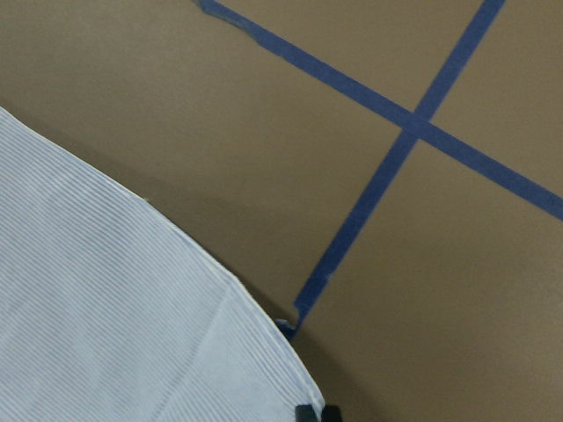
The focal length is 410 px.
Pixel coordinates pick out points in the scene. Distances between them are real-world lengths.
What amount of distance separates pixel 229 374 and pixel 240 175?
4.19 inches

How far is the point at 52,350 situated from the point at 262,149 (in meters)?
0.160

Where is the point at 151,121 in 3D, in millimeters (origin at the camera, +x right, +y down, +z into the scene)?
(-79, -53, 246)

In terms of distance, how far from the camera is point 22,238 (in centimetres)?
23.2

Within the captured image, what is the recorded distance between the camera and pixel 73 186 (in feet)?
0.743

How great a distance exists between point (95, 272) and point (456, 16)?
24.2cm

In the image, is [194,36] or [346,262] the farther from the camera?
[194,36]

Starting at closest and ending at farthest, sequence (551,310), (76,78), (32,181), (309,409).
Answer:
1. (309,409)
2. (551,310)
3. (32,181)
4. (76,78)

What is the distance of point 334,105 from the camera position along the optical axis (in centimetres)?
22.9

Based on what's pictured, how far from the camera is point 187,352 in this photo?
0.203 meters

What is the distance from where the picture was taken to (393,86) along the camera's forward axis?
225 millimetres

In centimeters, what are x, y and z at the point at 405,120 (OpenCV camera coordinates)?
(6.7, -4.9, 22.2)

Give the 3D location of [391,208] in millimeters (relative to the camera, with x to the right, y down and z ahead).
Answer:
(59, 0, 220)

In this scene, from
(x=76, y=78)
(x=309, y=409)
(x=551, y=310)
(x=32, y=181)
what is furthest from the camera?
(x=76, y=78)

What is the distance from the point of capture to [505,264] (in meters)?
0.209

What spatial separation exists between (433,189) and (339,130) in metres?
0.060

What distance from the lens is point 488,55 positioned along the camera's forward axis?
21.8 cm

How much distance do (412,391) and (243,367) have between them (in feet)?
0.298

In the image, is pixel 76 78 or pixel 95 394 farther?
pixel 76 78

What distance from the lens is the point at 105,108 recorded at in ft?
0.825

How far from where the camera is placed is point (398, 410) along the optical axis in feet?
0.694

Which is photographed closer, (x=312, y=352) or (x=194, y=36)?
(x=312, y=352)

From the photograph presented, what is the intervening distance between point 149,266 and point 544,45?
0.240 meters
